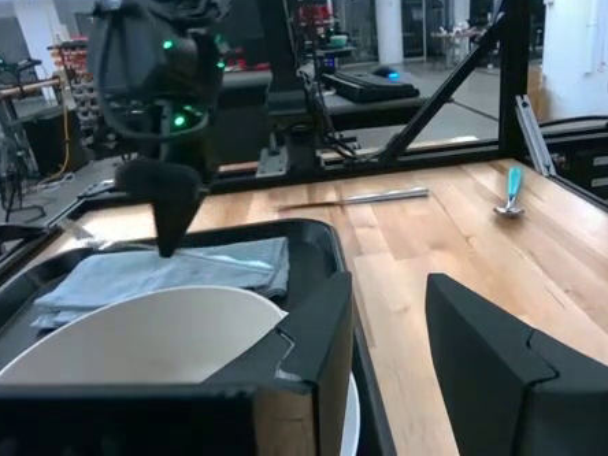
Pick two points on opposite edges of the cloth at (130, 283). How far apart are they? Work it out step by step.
Real size ≈ 25.2 cm
Edge pixels: (43, 296), (288, 261)
Size in pixels = √((288 − 43)² + (296 − 261)²) = 247 px
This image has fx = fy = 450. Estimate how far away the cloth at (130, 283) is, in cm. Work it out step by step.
Depth = focal length × real size ÷ size in pixels = 450 × 25.2 ÷ 247 = 45.9 cm
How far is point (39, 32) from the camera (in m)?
3.974
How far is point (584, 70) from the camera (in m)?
3.468
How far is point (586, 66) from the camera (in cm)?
344.9
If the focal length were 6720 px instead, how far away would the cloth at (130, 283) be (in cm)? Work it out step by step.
Depth = focal length × real size ÷ size in pixels = 6720 × 25.2 ÷ 247 = 685.6 cm
